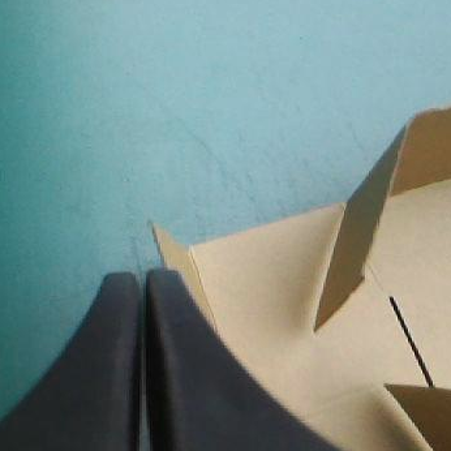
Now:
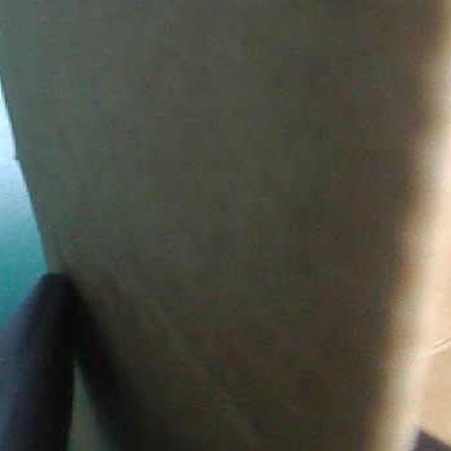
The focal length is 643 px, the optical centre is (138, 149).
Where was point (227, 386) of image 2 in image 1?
on the gripper
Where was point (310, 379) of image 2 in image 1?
on the gripper
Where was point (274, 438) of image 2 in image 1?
on the gripper
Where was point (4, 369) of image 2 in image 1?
on the gripper
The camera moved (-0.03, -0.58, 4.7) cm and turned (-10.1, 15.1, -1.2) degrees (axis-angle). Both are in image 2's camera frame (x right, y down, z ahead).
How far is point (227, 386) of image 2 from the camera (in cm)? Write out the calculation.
Same point in image 1: it moves with the camera, so can't triangulate
Depth by eye ≈ 6.7 cm
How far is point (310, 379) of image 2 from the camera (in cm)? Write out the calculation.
Same point in image 1: it moves with the camera, so can't triangulate
Depth by eye ≈ 5.5 cm
